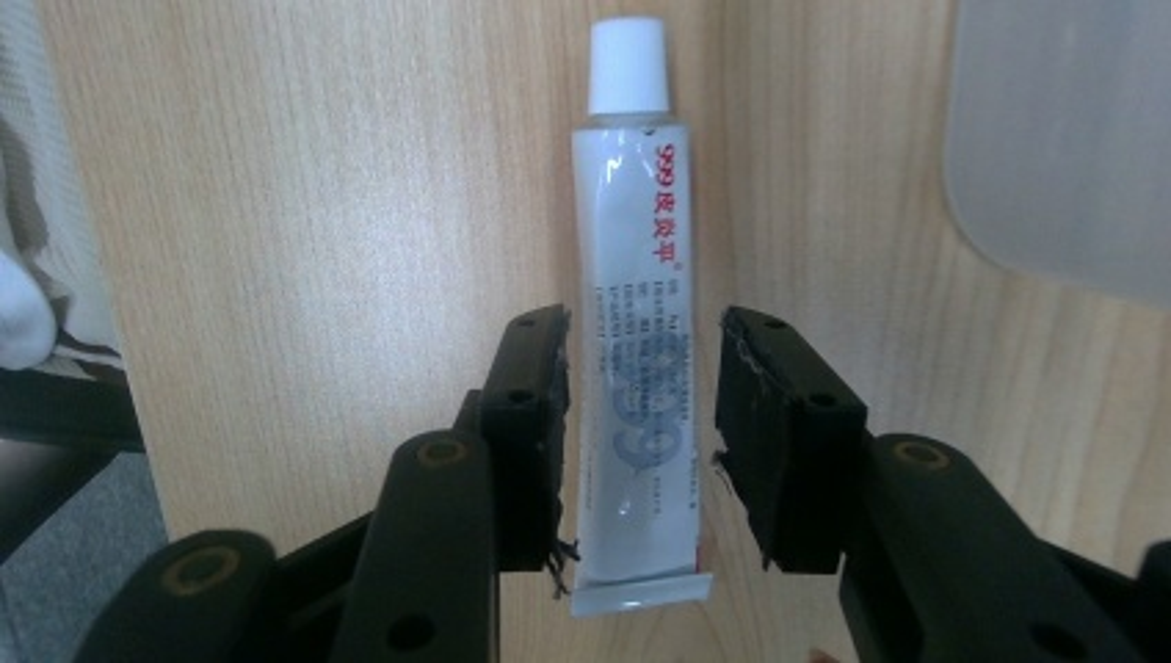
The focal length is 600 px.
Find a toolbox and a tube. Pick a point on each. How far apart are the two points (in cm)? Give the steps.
Toolbox: at (1061, 136), depth ≈ 12.5 cm
Tube: at (636, 302), depth ≈ 11.7 cm
Offset across the image ≈ 9.7 cm
Depth offset = 12.5 − 11.7 = 0.8 cm
Straight-line distance = √(offset across the image² + depth offset²) = √(9.7² + 0.8²) = 9.7 cm
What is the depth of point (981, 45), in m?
0.12
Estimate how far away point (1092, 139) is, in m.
0.13
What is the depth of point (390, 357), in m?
0.14
